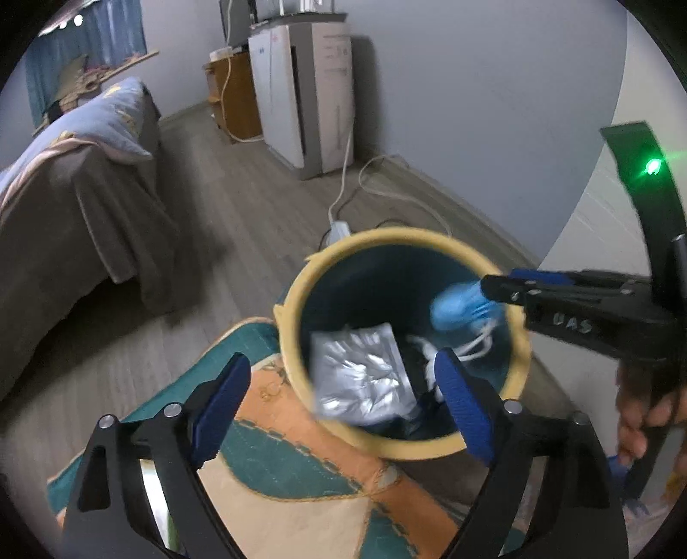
**Question:** Tell me the distance from the camera to the spot at column 293, row 471. [millimetres]
**Answer:** 185mm.

**Question:** am i right that the spot at column 534, row 219 is further from camera than the spot at column 560, row 295
Answer yes or no.
**Answer:** Yes.

**Question:** Is it the case that the spot at column 310, row 83 lies farther from the camera than the spot at column 215, row 125? Answer yes or no.
**Answer:** No.

**Question:** nearer the camera? the spot at column 196, row 224 or the spot at column 525, row 261
**Answer:** The spot at column 525, row 261.

